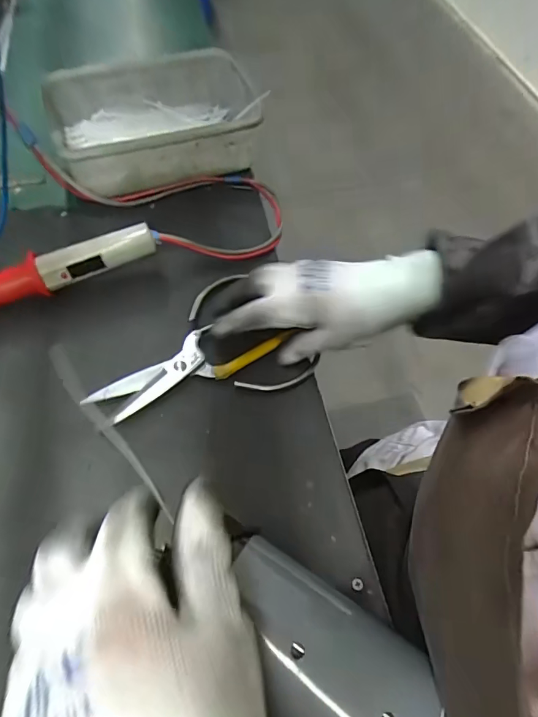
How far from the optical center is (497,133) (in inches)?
15.85

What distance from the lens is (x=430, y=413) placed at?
3.802 ft

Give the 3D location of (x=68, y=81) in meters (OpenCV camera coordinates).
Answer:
(-0.228, -0.315, 0.492)

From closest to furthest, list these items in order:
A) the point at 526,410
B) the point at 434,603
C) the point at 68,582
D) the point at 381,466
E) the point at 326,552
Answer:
the point at 68,582 → the point at 526,410 → the point at 434,603 → the point at 326,552 → the point at 381,466

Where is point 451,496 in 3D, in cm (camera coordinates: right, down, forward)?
(8.7, 6.6, 20.6)

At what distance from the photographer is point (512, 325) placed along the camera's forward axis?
1.213ft

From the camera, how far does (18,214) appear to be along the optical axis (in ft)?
1.534

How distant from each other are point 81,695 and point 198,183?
0.475 m

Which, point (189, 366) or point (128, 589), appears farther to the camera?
point (189, 366)

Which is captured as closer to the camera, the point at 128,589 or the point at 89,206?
the point at 128,589

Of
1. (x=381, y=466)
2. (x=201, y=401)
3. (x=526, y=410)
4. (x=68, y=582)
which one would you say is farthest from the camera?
(x=381, y=466)

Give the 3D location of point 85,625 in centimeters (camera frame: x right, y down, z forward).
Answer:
(-6.4, 9.3, 15.0)

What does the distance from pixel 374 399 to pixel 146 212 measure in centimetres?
86.1

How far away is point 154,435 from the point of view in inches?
13.50

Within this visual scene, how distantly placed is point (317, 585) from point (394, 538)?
0.294 feet

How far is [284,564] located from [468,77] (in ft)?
1.217

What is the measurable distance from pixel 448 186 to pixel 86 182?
379mm

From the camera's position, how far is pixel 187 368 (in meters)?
0.370

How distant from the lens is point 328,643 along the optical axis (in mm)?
229

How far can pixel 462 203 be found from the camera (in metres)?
0.482

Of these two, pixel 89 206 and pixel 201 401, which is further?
pixel 89 206

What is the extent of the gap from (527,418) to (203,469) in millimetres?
230

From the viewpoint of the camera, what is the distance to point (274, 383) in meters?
0.370
